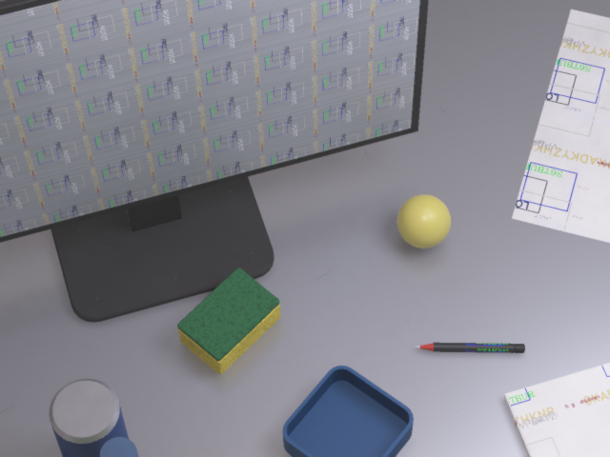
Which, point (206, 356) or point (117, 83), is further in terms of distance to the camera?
point (206, 356)

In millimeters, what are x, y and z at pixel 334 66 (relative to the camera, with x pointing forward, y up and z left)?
(1603, 158, -28)

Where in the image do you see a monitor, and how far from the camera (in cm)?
[184, 128], 161.4 cm

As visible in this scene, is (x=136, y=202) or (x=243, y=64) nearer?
(x=243, y=64)

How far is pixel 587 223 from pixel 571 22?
0.272 meters

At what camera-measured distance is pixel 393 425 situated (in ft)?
5.422

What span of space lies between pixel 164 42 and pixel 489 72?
51.1cm

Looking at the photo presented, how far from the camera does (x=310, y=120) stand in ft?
5.478

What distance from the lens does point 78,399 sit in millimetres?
1541

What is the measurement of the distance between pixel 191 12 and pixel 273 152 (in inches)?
10.46

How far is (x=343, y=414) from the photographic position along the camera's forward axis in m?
1.659

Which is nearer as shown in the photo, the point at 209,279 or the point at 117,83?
the point at 117,83

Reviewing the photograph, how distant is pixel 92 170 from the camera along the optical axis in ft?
5.343

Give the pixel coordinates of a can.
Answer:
(86, 417)

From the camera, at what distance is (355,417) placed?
1657mm

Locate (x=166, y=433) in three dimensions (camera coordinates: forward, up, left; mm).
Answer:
(1655, -206, 139)

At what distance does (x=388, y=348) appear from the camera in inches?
66.91

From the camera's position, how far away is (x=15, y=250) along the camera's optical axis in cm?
176.6

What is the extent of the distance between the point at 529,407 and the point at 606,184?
0.289 m
